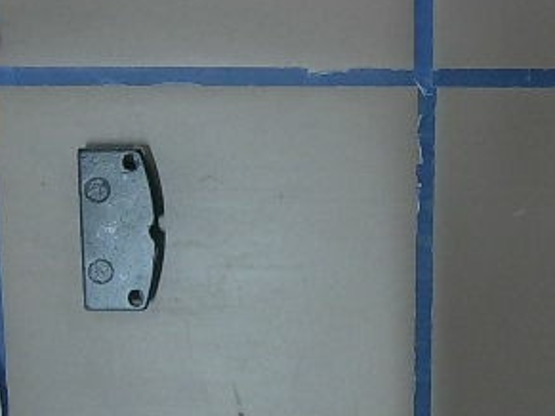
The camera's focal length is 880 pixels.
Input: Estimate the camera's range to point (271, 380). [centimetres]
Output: 50.6 cm.
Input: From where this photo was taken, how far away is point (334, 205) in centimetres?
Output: 48.5 cm.
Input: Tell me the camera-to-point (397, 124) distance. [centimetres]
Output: 47.4 cm.
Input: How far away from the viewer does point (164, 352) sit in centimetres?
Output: 51.0 cm.
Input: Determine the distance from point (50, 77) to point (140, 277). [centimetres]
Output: 11.8 cm.
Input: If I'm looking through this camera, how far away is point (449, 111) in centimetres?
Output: 46.9 cm.
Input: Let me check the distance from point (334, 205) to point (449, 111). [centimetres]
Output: 8.1 cm.
